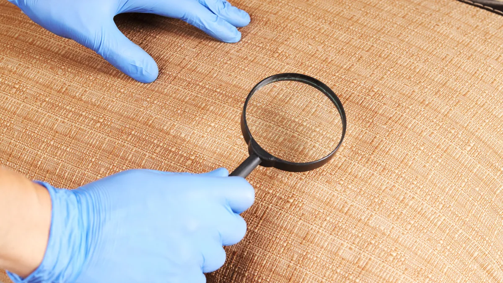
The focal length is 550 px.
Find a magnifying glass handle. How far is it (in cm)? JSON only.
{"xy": [246, 166], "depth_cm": 39.0}
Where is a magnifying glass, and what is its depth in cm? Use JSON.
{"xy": [291, 124], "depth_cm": 42.8}
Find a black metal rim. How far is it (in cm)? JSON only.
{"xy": [273, 158], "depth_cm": 38.3}
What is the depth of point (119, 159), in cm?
43.1
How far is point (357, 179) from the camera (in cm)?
41.4
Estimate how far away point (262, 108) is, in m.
0.43
